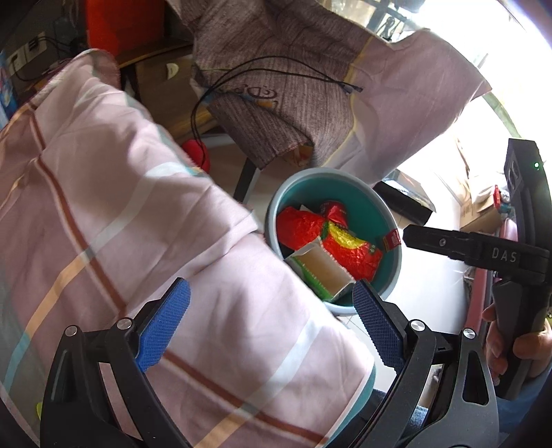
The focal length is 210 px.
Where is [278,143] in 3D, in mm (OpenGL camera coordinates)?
(15, 135, -336)

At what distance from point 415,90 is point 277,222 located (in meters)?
0.49

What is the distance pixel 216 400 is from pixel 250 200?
2.268ft

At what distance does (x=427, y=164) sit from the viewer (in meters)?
1.31

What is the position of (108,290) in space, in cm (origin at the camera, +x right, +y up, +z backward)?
(-13.7, -5.7, -13.5)

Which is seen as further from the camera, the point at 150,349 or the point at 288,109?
the point at 288,109

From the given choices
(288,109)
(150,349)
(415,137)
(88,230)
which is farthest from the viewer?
(415,137)

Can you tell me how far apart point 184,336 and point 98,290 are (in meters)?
0.09

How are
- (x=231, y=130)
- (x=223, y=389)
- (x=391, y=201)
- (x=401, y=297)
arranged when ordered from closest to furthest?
1. (x=223, y=389)
2. (x=231, y=130)
3. (x=401, y=297)
4. (x=391, y=201)

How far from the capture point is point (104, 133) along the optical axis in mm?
155

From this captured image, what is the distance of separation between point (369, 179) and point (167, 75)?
612 millimetres

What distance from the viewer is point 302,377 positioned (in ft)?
0.45

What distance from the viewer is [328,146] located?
0.38 meters

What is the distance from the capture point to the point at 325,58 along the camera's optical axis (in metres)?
0.41

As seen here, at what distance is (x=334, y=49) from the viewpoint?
1.318 ft

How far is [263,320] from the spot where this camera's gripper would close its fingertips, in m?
0.04

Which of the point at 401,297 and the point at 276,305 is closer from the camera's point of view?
the point at 276,305

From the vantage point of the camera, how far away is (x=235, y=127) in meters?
0.36

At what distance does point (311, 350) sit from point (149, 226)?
0.567ft

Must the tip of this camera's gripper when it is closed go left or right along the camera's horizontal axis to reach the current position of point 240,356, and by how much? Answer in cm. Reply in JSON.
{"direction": "left", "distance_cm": 2.1}

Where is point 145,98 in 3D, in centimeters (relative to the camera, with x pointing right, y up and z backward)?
(-31.5, 31.9, -40.2)

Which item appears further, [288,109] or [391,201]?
[391,201]

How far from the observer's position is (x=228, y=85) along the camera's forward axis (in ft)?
1.07

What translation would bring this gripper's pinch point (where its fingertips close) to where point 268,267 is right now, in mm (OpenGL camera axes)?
(-1, -2, -43)

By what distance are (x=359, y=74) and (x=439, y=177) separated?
1493 millimetres

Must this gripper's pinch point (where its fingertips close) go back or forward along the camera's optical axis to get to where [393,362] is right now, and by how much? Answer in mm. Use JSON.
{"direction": "back", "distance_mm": 71}

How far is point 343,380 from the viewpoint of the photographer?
0.14m
